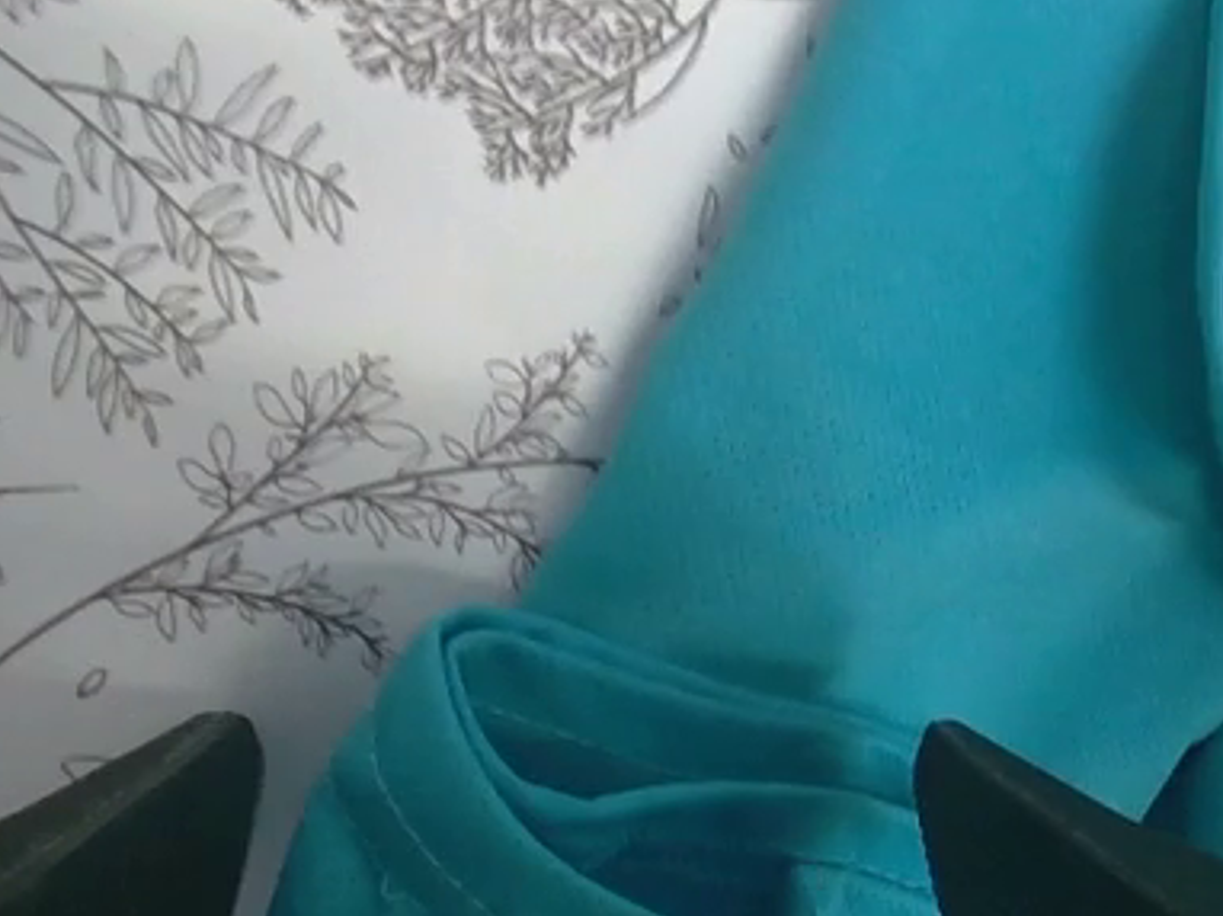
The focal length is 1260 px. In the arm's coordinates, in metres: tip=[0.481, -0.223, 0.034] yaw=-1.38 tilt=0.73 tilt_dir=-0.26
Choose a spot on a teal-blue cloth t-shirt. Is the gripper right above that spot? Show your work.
Teal-blue cloth t-shirt: at (1029, 296)
Spot straight below the gripper: (570, 742)
Gap right in the image ≈ 0.064 m
Gap up in the image ≈ 0.053 m
Image right, in the arm's axes = (cos(yaw), sin(yaw)) = (cos(-1.38), sin(-1.38)) = (0.190, -0.982)
Image up, in the arm's axes = (-sin(yaw), cos(yaw)) = (0.982, 0.190)
Move = gap right × image right + gap up × image up = 0.064 × (0.190, -0.982) + 0.053 × (0.982, 0.190) = (0.064, -0.053) m
New position = tip + move = (0.481, -0.223) + (0.064, -0.053) = (0.545, -0.276) m
Distance to move = √(0.064² + (-0.053)²) = 0.083 m
Lined up (within 0.02 m)? 0.083 ≥ 0.02, so no
